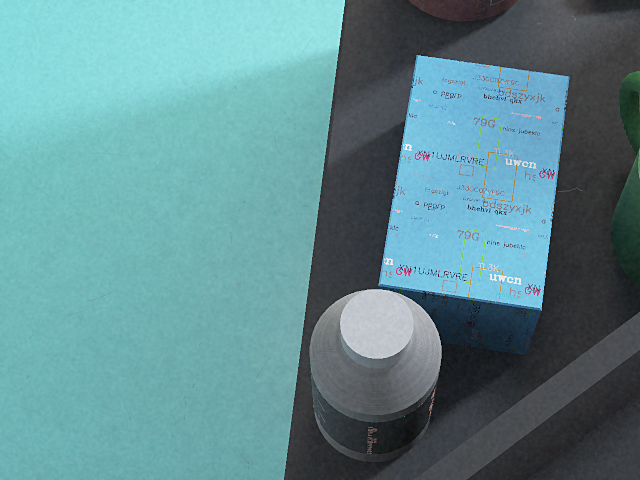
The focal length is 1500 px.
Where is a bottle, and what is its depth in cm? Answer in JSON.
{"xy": [374, 374], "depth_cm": 62.0}
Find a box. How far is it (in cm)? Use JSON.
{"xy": [476, 199], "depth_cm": 68.6}
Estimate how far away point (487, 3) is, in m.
0.776
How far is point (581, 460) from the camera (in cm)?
70.1
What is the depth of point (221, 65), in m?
1.588
